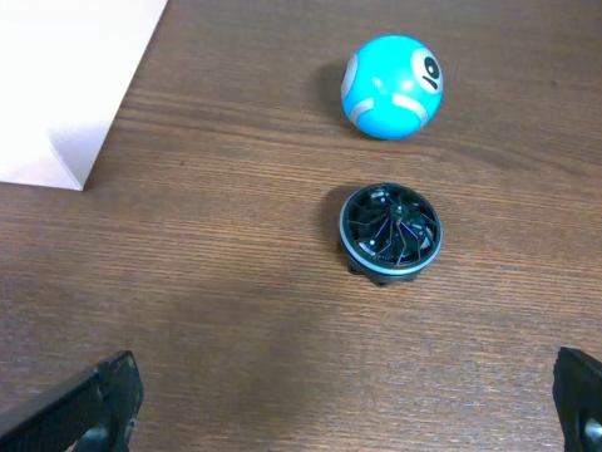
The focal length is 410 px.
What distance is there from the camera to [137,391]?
0.100m

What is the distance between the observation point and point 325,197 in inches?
9.46

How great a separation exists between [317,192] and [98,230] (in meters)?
0.120

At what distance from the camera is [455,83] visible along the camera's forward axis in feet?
0.977

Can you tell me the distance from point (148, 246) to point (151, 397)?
0.075 meters

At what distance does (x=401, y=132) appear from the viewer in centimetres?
23.7

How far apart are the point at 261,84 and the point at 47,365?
206mm

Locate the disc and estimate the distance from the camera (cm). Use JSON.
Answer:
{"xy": [390, 232], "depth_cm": 20.0}

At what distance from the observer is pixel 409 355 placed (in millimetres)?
195

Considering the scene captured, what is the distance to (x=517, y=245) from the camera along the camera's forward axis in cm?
22.8

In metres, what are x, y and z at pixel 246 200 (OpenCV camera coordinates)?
(-0.031, -0.015, 0.237)

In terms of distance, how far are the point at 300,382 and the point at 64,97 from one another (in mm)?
180

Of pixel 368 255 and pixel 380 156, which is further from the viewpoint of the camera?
pixel 380 156

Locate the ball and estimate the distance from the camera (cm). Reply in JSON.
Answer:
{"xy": [393, 86], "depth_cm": 21.9}

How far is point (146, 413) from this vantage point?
18.0 cm

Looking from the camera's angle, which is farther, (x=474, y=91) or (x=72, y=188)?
(x=474, y=91)

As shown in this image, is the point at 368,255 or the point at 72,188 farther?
the point at 72,188

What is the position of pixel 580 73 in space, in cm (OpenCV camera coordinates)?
(22.8, -12.5, 31.2)

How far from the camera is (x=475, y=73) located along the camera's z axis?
12.00 inches
